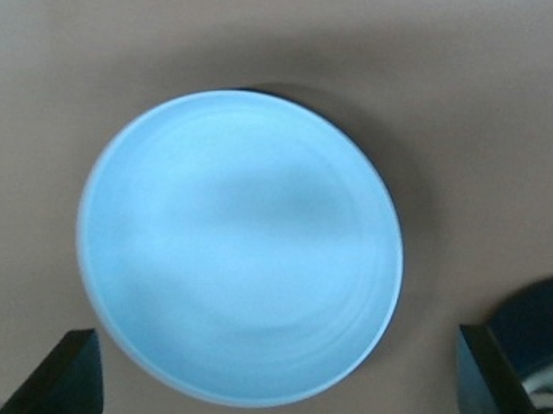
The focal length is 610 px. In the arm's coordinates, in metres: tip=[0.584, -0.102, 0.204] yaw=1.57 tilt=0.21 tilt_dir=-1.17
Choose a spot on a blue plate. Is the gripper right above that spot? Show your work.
Blue plate: at (241, 246)
Spot straight below the gripper: (360, 155)
Offset right in the image ≈ -0.078 m
Offset up in the image ≈ -0.065 m
Image right, in the arm's axes = (cos(yaw), sin(yaw)) = (cos(1.57), sin(1.57)) = (0.001, 1.000)
Image up, in the arm's axes = (-sin(yaw), cos(yaw)) = (-1.000, 0.001)
Move = offset right × image right + offset up × image up = -0.078 × (0.001, 1.000) + (-0.065) × (-1.000, 0.001) = (0.065, -0.078) m
Goal = tip + move = (0.584, -0.102) + (0.065, -0.078) = (0.649, -0.180) m
Distance to move = √(0.065² + (-0.078)²) = 0.102 m
Lined up (within 0.02 m)? 0.102 ≥ 0.02, so no
